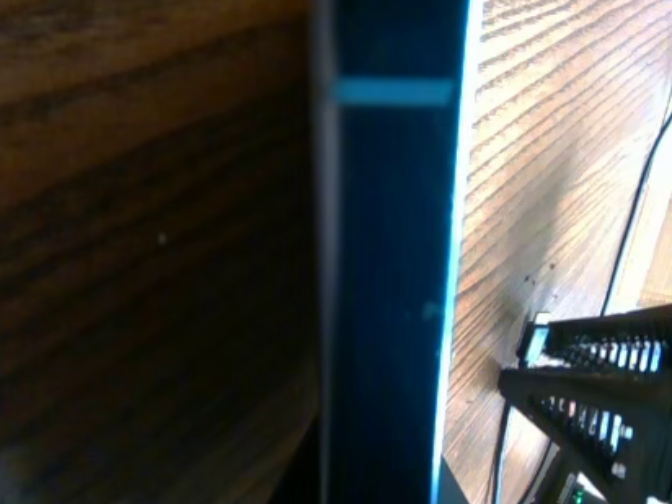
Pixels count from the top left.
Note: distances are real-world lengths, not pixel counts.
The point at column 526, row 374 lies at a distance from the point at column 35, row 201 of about 22.1 cm.
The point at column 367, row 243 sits 4.9 cm from the camera.
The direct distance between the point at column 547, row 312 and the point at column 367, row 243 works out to 27.3 cm.
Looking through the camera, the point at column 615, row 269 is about 49.0 cm away.
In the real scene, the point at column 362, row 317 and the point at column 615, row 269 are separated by 51.5 cm, point to point.
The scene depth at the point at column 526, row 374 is 23.5 cm.
